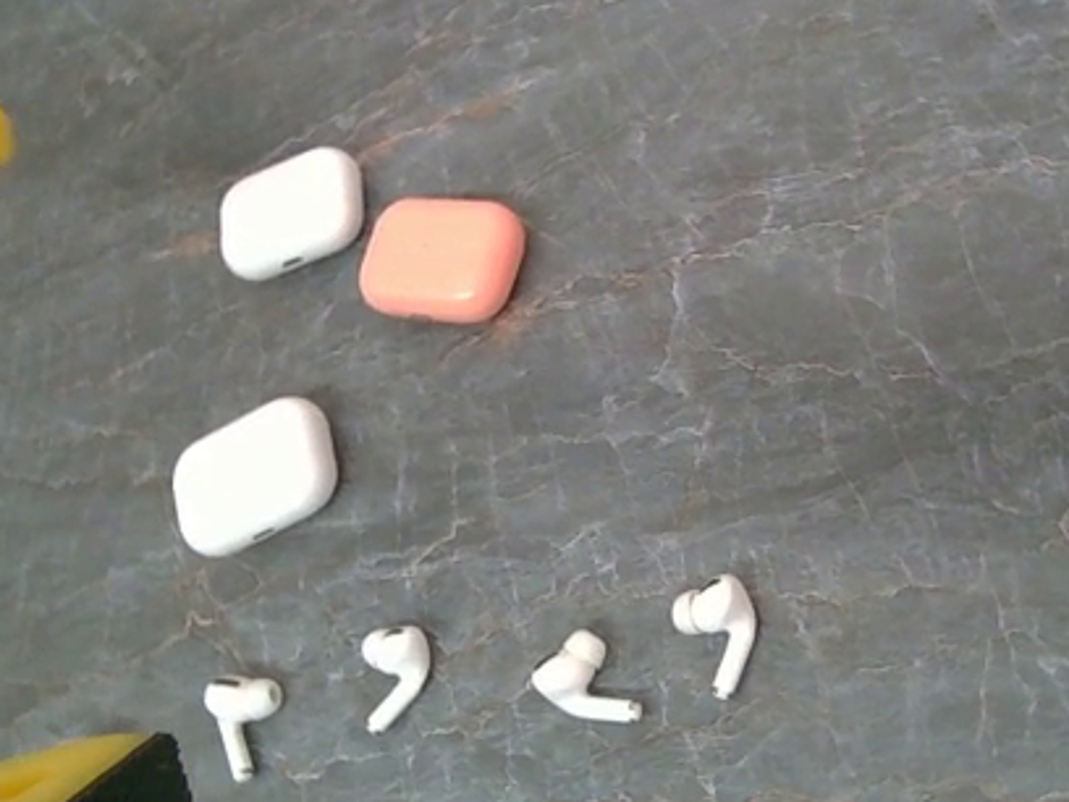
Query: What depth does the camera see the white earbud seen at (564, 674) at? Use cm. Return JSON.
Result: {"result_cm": 28.9}
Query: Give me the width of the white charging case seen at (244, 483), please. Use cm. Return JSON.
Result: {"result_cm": 5.9}
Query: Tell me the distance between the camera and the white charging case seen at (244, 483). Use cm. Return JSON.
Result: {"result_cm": 34.6}
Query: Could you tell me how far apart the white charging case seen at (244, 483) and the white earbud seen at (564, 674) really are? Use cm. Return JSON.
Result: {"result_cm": 13.7}
